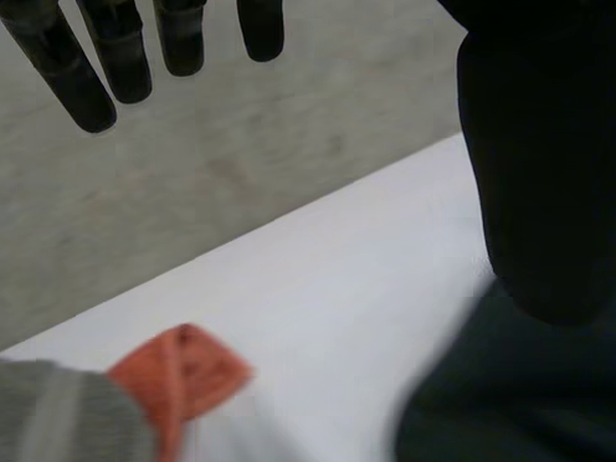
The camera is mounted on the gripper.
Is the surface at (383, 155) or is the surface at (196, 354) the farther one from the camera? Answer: surface at (383, 155)
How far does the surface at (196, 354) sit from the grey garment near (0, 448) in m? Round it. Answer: 0.17
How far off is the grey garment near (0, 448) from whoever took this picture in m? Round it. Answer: 0.32
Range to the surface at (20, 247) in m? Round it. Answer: 0.59
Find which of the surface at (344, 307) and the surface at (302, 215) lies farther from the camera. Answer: surface at (302, 215)
